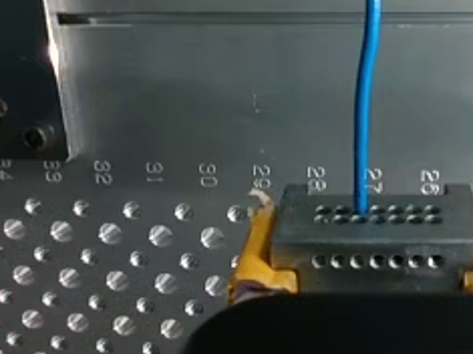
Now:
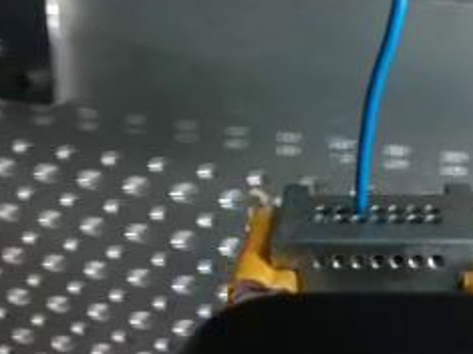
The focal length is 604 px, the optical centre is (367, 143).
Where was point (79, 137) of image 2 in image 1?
[95, 191]
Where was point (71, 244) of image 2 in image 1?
[92, 300]
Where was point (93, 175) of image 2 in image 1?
[111, 228]
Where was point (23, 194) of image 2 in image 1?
[37, 254]
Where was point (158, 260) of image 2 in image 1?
[185, 307]
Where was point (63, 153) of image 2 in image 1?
[79, 209]
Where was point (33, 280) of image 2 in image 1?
[53, 342]
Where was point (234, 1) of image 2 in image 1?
[248, 38]
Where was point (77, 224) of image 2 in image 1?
[97, 279]
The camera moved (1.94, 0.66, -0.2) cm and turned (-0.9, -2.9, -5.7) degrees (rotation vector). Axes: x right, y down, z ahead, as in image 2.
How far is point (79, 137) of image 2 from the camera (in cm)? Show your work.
Match in image 1: (95, 191)
Lens distortion: small
Without the rotation = (95, 191) rotated by (0.9, 2.9, 5.7) degrees = (128, 155)
Disparity in x = 128 - 79 = 49 px
Pixels from centre = 128 - 367 = -239 px
Depth = (focal length * move right - pixels from centre * move ahead) / disparity = (604 * 1.94 - (-239) * (-0.2)) / 49 = (1171.76 - 47.8) / 49 = 1123.96 / 49 = 22.9 cm
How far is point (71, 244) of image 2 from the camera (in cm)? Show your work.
Match in image 1: (92, 300)
Lens distortion: small
Without the rotation = (92, 300) rotated by (0.9, 2.9, 5.7) degrees = (116, 261)
Disparity in x = 116 - 71 = 45 px
Pixels from centre = 116 - 367 = -251 px
Depth = (focal length * move right - pixels from centre * move ahead) / disparity = (604 * 1.94 - (-251) * (-0.2)) / 45 = (1171.76 - 50.2) / 45 = 1121.56 / 45 = 24.9 cm
